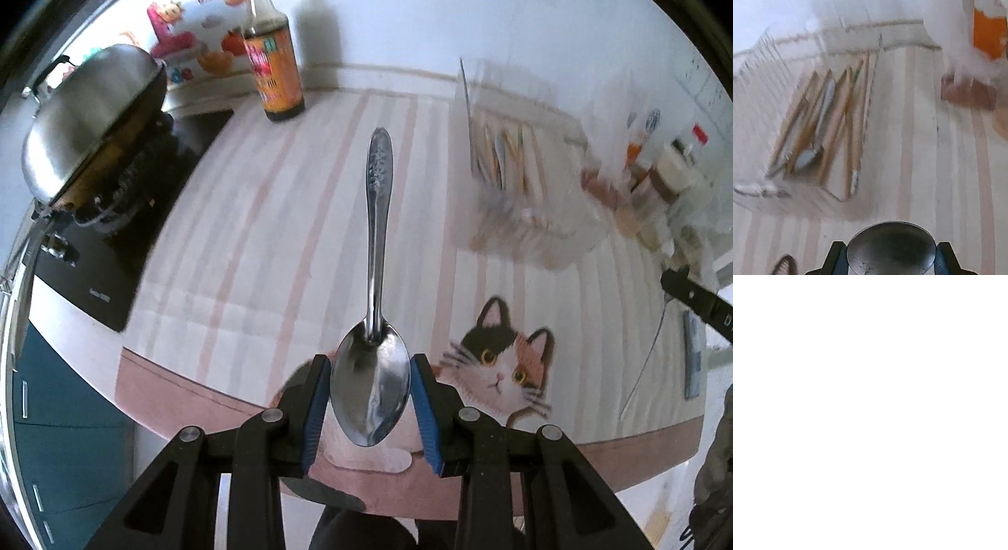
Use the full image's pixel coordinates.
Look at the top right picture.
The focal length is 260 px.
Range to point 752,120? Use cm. Roughly 38.9 centimeters from the viewpoint.
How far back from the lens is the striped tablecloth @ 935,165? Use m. That's 0.279 meters.
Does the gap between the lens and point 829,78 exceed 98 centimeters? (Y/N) N.
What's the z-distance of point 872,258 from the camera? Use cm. The depth is 10.7 centimeters.
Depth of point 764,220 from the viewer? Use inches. Around 11.2 inches.
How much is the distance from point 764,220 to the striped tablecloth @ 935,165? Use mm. Best guess: 209 millimeters.
